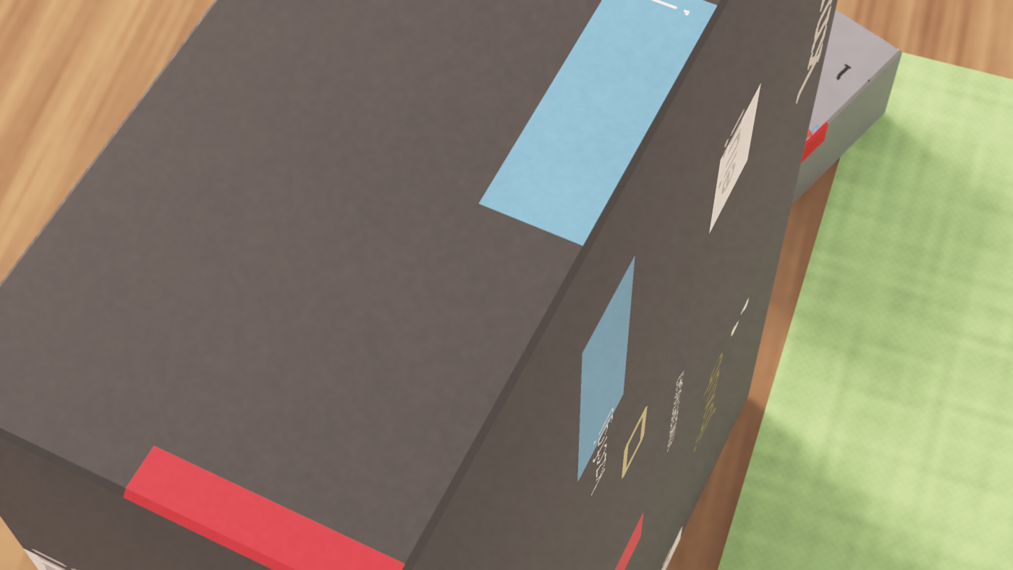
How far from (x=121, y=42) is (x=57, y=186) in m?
0.06

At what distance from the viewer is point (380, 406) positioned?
18.3 centimetres

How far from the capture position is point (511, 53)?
0.21 m

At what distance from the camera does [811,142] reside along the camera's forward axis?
0.45 metres

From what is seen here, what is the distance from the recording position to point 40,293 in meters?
0.19

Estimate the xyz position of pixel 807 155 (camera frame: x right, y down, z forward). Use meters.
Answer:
(0.083, -0.036, 0.456)

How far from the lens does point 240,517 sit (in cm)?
17.6

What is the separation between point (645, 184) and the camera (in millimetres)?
209

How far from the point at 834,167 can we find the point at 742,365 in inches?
4.16

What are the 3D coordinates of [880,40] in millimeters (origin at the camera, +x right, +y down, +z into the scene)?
(105, -69, 468)

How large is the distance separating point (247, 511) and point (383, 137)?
0.05 m

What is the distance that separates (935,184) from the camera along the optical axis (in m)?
0.48

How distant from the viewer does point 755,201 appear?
1.016ft

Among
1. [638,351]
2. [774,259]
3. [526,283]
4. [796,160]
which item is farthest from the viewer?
[774,259]

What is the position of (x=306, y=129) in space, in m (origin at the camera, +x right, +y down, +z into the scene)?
(-0.024, -0.019, 0.203)

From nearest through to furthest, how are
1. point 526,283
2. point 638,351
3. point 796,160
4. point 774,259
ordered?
point 526,283
point 638,351
point 796,160
point 774,259

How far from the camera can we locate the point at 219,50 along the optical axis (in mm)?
209

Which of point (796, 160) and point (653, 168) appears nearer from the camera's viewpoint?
point (653, 168)

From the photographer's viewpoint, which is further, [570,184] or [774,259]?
[774,259]

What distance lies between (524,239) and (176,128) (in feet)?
0.15

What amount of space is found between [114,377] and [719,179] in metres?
0.11

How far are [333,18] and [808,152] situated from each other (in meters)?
0.27

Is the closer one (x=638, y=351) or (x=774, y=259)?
(x=638, y=351)
